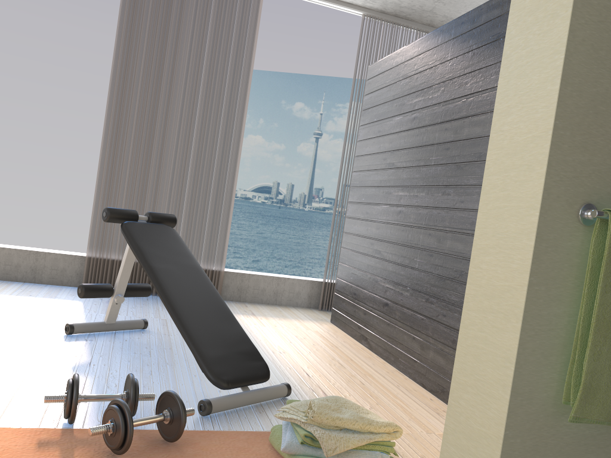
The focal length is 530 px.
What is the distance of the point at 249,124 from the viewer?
116 ft

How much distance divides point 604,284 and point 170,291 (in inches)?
77.0

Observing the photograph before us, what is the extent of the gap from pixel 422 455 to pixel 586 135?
4.84 ft

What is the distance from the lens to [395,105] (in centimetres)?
376

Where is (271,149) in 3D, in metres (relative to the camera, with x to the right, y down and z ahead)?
(-2.26, -5.21, 34.88)

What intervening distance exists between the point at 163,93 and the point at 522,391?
3901 mm

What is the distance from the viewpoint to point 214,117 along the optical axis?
4.46m

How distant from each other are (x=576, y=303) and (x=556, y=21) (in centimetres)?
58

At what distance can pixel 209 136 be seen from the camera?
4.46 m

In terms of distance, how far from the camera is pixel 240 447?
74.9 inches

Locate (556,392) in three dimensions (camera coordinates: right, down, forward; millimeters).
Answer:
(516, 336, 1089)

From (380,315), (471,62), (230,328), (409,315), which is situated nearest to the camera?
(230,328)

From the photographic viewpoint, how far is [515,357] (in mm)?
1054

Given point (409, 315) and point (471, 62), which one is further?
point (409, 315)

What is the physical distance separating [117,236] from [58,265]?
20.1 inches

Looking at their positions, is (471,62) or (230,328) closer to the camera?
(230,328)

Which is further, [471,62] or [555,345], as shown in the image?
[471,62]

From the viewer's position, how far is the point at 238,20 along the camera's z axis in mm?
4461

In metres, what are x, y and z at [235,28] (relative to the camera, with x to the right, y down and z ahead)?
(-0.59, -1.69, 4.46)

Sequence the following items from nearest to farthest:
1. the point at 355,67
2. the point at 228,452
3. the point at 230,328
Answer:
the point at 228,452 → the point at 230,328 → the point at 355,67

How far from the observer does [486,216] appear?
3.94 feet

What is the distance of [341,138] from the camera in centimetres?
3386

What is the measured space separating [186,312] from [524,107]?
1812mm
